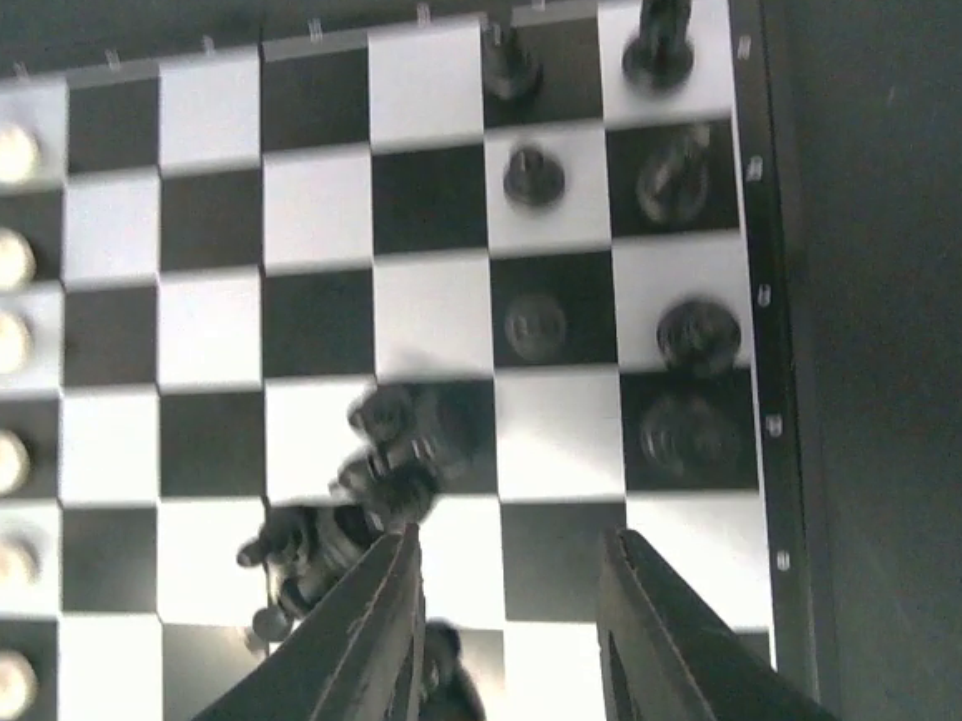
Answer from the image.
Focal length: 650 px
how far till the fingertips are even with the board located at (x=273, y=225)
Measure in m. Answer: 0.103 meters
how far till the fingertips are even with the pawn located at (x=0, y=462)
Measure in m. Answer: 0.074 meters
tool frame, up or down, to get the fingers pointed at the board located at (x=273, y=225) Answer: up
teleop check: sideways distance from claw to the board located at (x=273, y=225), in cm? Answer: left by 6.5 centimeters
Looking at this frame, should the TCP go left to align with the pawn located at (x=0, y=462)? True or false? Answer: true
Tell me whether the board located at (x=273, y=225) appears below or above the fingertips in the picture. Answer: above
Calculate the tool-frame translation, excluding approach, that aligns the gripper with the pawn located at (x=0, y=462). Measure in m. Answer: left by 0.143 meters; down by 0.039 meters
